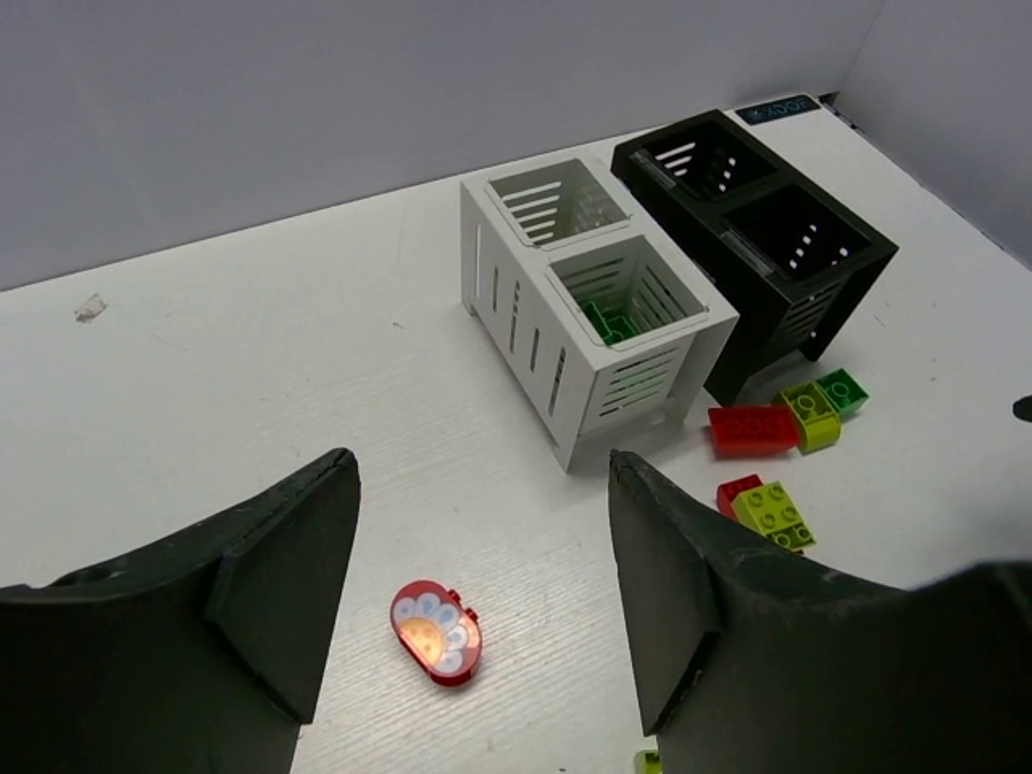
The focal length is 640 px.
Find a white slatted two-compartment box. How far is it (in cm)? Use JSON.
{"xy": [650, 334], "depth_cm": 38.4}
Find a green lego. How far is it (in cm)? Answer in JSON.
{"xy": [818, 420], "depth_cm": 48.2}
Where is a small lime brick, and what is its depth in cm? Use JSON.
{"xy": [765, 508], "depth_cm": 42.2}
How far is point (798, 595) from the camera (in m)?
0.065
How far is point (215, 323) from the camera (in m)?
0.538
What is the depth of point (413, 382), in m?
0.512
